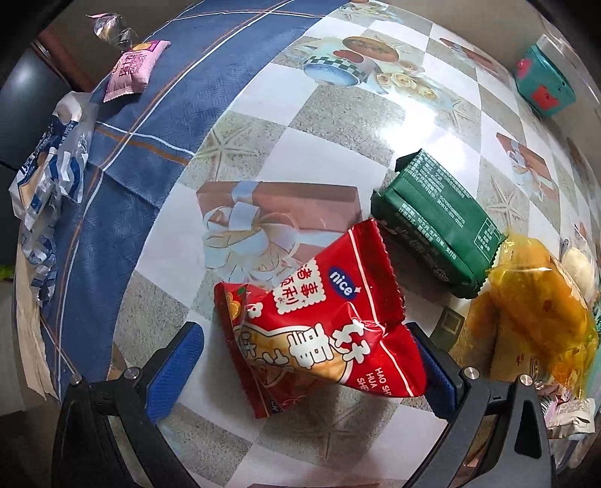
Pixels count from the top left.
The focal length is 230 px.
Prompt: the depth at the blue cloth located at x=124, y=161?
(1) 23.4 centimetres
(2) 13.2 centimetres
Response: (2)

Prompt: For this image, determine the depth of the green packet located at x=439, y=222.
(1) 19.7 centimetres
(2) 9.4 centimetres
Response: (2)

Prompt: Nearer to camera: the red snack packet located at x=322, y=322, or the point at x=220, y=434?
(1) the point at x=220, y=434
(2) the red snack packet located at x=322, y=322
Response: (2)

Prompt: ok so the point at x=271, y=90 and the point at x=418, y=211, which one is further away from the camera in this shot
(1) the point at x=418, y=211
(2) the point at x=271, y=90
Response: (2)

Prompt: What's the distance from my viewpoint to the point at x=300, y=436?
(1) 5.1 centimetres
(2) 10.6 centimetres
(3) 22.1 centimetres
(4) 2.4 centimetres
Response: (2)

